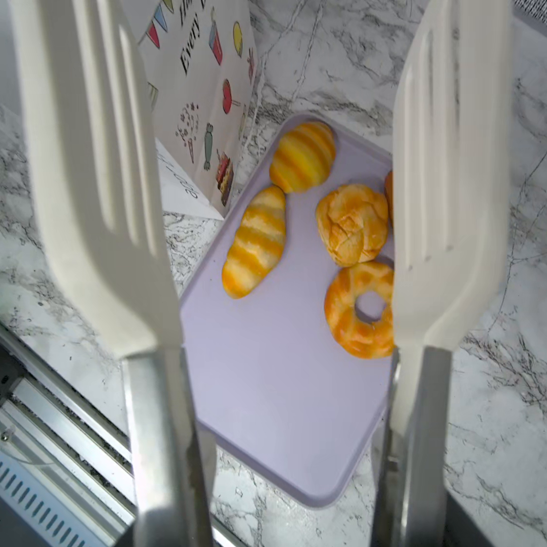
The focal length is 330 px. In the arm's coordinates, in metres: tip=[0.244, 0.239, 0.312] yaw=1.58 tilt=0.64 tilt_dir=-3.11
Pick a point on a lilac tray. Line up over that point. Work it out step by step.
Lilac tray: pixel (288, 398)
Spot straight below the gripper: (306, 374)
Error right in the image ≈ -0.021 m
Error up in the image ≈ -0.025 m
Image right, in the arm's axes = (cos(yaw), sin(yaw)) = (cos(1.58), sin(1.58)) = (-0.009, 1.000)
Image up, in the arm's axes = (-sin(yaw), cos(yaw)) = (-1.000, -0.009)
Move = error right × image right + error up × image up = -0.021 × (-0.009, 1.000) + (-0.025) × (-1.000, -0.009) = (0.025, -0.021) m
Goal = tip + move = (0.244, 0.239) + (0.025, -0.021) = (0.269, 0.218) m
Length of the move = √(0.025² + (-0.021)²) = 0.033 m
Already lined up (within 0.02 m)? 0.033 ≥ 0.02, so no
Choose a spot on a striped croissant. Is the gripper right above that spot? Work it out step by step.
Striped croissant: pixel (255, 251)
Spot straight below the gripper: (306, 374)
Error right in the image ≈ -0.056 m
Error up in the image ≈ 0.130 m
Image right, in the arm's axes = (cos(yaw), sin(yaw)) = (cos(1.58), sin(1.58)) = (-0.009, 1.000)
Image up, in the arm's axes = (-sin(yaw), cos(yaw)) = (-1.000, -0.009)
Move = error right × image right + error up × image up = -0.056 × (-0.009, 1.000) + 0.130 × (-1.000, -0.009) = (-0.129, -0.057) m
Goal = tip + move = (0.244, 0.239) + (-0.129, -0.057) = (0.115, 0.182) m
Length of the move = √((-0.129)² + (-0.057)²) = 0.141 m
Lined up (within 0.02 m)? 0.141 ≥ 0.02, so no
